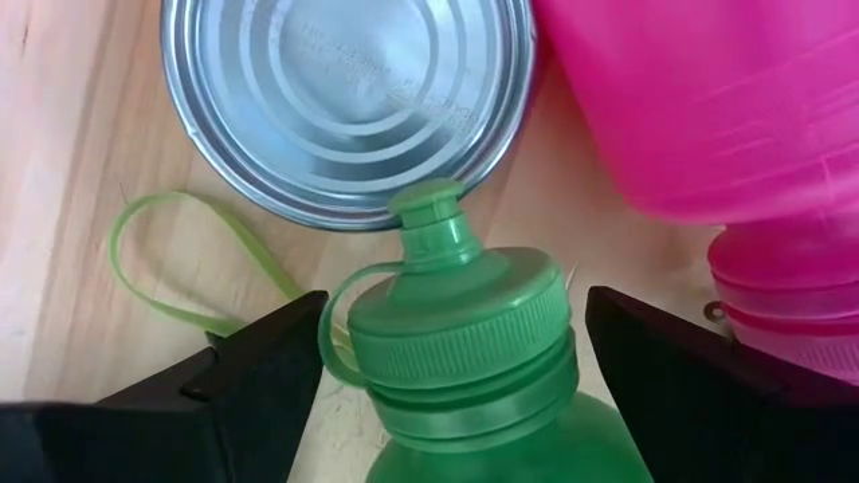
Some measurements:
Treating the image as a 2D array with row 0 at the bottom, is the green bottle at pixel (463, 329) in a lower-numbered row than the magenta bottle at pixel (699, 109)?
yes
If the camera had to dodge the magenta bottle at pixel (699, 109), which way should it dodge, left or right?
left
Suppose the image were accidentally flipped horizontally. Would the magenta bottle at pixel (699, 109) then show up to the left or right of the green bottle at pixel (463, 329)?
left
